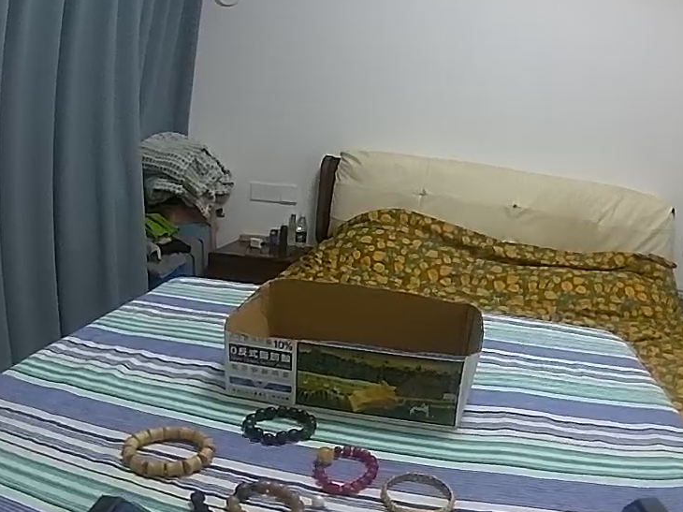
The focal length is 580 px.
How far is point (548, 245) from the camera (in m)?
2.570
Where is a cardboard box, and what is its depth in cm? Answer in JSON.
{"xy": [301, 343], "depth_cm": 62.3}
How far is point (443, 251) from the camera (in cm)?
247.0
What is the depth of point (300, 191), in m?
2.861
